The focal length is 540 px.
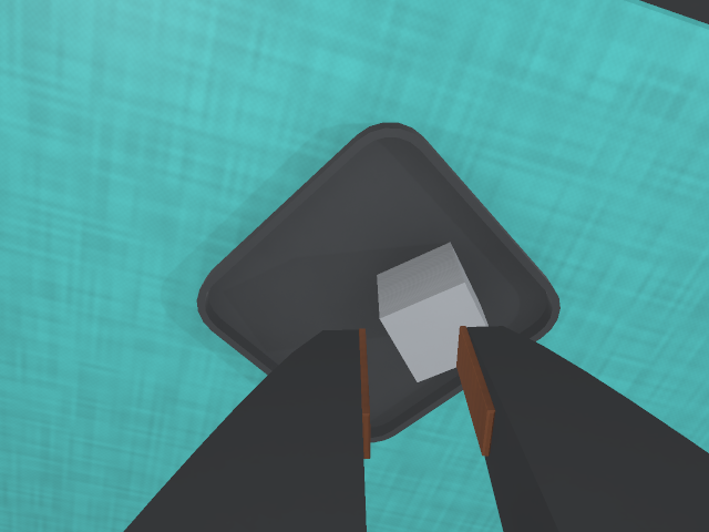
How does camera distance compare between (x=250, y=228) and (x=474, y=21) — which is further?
(x=250, y=228)

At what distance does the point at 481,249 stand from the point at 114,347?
0.212 metres

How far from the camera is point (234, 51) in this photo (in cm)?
23.4

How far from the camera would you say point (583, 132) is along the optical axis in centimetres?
24.9

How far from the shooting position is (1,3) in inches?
8.88

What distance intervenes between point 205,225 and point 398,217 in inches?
3.83

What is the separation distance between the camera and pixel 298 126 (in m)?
0.249

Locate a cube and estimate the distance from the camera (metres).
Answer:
(428,309), 0.242 metres

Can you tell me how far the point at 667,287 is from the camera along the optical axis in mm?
287

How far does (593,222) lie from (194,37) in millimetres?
207

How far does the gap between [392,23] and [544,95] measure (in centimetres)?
7.5

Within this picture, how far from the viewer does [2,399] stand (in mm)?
326

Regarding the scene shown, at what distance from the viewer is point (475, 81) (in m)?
0.239

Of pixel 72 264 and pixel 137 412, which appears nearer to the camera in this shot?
pixel 72 264

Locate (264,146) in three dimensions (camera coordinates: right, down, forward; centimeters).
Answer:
(-4.2, -5.6, 25.3)

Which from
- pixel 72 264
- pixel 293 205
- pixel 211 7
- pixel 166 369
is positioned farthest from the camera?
pixel 166 369

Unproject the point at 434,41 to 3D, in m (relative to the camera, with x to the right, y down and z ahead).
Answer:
(0.035, -0.096, 0.231)

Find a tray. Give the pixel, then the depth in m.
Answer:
(358, 241), 0.272 m

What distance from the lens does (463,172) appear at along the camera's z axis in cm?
25.8
